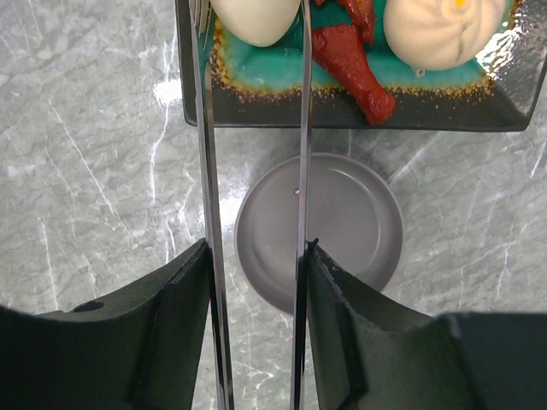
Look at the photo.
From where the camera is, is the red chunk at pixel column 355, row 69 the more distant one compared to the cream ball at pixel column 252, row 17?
yes
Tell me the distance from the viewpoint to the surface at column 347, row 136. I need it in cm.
22.7 centimeters
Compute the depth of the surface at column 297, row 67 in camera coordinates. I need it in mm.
199 millimeters
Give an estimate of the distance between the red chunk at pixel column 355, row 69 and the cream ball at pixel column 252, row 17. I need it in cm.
6.2 centimeters
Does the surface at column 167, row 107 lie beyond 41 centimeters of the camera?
no
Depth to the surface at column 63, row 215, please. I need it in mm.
258 millimeters
